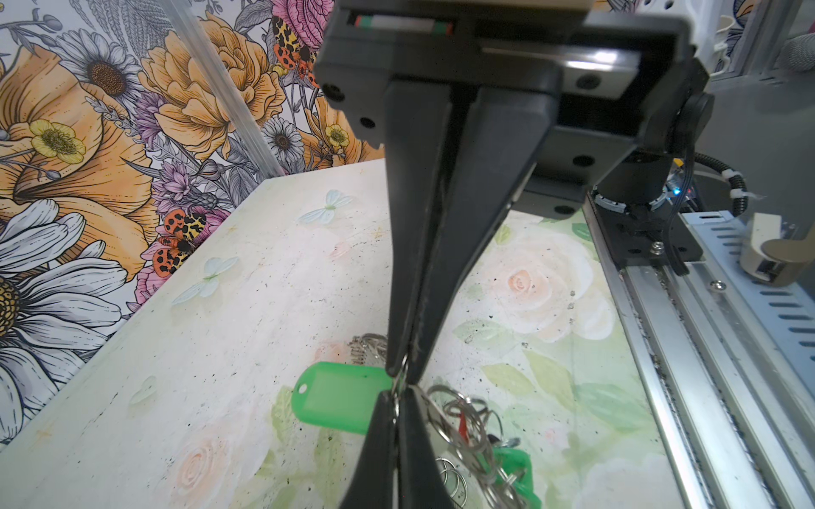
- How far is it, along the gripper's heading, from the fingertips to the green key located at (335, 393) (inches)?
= 0.5
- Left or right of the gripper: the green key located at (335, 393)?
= left
